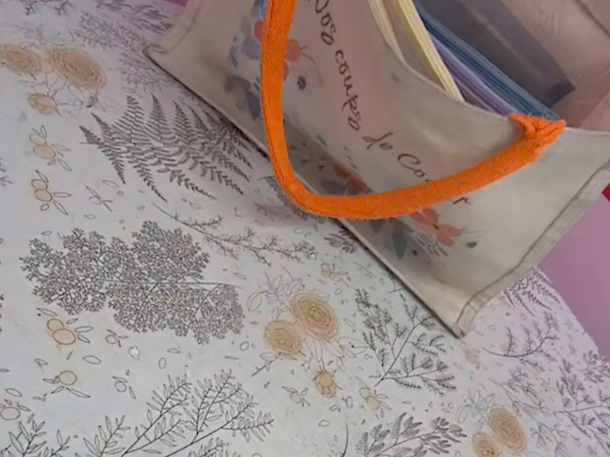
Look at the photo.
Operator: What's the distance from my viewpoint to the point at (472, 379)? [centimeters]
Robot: 48.4
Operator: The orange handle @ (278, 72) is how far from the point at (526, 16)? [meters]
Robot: 0.222
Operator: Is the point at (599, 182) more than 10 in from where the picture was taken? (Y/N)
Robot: Y
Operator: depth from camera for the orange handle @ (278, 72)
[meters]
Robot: 0.425
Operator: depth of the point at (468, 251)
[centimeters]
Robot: 46.8
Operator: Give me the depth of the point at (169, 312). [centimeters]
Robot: 37.4
